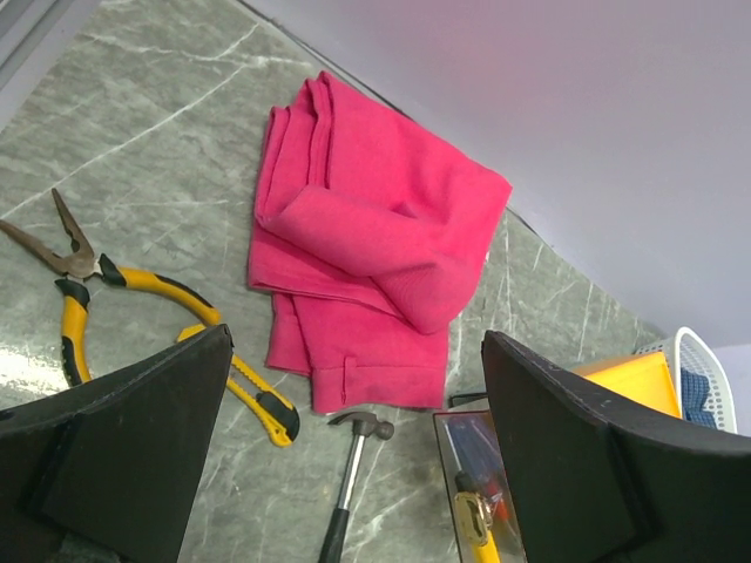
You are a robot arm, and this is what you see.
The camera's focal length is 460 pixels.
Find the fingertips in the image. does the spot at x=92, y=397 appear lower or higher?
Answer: In the image, the spot at x=92, y=397 appears lower than the fingertips.
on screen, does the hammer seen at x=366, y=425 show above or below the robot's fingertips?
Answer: The hammer seen at x=366, y=425 appears below the robot's fingertips in the 2D image.
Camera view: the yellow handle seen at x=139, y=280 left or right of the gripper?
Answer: Should be left.
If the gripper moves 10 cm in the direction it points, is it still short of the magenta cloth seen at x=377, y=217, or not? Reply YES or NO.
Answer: YES.
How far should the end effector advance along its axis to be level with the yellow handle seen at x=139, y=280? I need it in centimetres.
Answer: Approximately 13.3 cm.
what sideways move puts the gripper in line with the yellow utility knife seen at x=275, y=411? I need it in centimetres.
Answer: Probably 7.7 cm left.
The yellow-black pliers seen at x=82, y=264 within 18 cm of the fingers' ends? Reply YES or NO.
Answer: NO.
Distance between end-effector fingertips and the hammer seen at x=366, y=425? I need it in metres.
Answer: 0.298 m.
